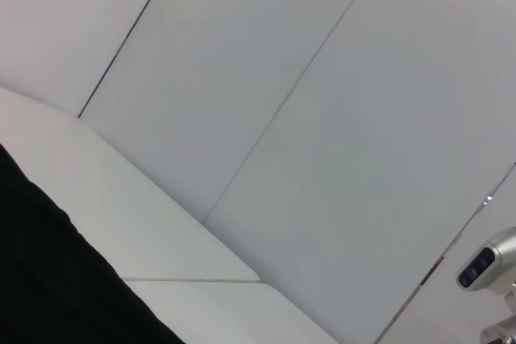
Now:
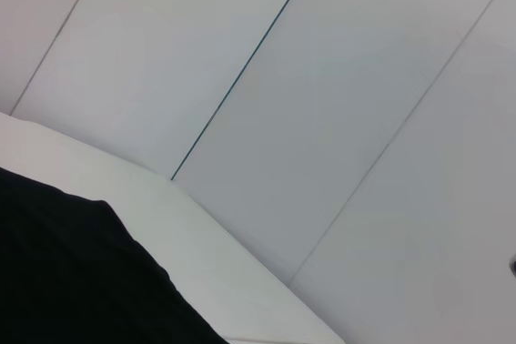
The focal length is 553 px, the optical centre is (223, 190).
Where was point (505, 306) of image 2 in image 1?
[407, 233]
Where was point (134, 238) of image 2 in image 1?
[30, 180]
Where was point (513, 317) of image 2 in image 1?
[415, 243]
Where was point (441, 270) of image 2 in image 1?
[349, 201]
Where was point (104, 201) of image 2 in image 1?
out of view
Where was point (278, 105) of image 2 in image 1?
[189, 36]
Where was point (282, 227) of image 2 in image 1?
[196, 164]
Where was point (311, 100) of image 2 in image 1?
[223, 31]
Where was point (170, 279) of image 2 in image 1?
[71, 221]
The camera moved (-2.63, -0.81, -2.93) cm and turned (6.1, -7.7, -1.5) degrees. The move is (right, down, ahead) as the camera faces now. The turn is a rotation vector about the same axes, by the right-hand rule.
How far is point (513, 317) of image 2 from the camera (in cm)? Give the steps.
Same point in image 1: (415, 243)
Lens distortion: small
With the camera's turn undone = (415, 243) rotated by (-6.1, 7.7, 1.5) degrees = (505, 315)
Shift in x = 505 - 513 = -8 px, too small to triangulate
Estimated depth ~ 85.1 cm
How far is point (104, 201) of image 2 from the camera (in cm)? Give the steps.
Same point in image 1: out of view, so can't triangulate
Estimated depth ~ 80.6 cm
